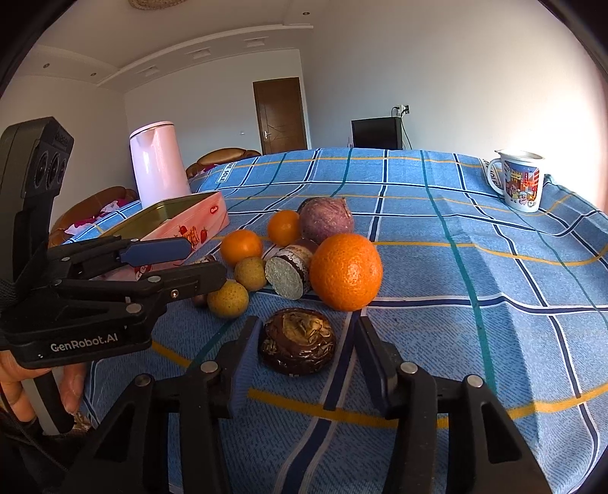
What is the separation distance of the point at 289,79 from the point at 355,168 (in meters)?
4.50

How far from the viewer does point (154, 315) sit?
0.278 feet

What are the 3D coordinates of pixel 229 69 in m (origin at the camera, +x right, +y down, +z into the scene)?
(-1.437, -3.558, 3.048)

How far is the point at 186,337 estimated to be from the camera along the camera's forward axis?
13.1 cm

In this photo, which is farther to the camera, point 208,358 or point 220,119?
point 220,119

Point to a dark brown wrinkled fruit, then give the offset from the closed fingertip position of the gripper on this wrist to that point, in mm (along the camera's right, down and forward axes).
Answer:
(298, 342), offset (-5, 0, -27)

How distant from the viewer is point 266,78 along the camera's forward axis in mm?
3333

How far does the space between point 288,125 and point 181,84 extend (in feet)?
7.66

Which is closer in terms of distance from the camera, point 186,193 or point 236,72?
point 186,193

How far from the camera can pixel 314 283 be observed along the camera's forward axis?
0.437 feet

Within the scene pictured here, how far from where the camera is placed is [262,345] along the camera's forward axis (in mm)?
105

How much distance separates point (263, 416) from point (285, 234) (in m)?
0.16

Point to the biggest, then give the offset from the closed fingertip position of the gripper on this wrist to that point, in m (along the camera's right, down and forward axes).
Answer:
(346,272), offset (0.020, -0.031, -0.007)

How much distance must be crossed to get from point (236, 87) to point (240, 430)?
476.6 centimetres

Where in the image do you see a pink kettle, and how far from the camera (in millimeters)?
(158, 163), 418 millimeters

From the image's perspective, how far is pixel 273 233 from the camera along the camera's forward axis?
21.8cm

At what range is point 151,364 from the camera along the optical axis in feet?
0.36

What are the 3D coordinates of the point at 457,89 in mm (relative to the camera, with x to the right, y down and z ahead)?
(877, -1005, 857)

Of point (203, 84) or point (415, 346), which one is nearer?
point (415, 346)

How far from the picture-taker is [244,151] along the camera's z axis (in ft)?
11.73
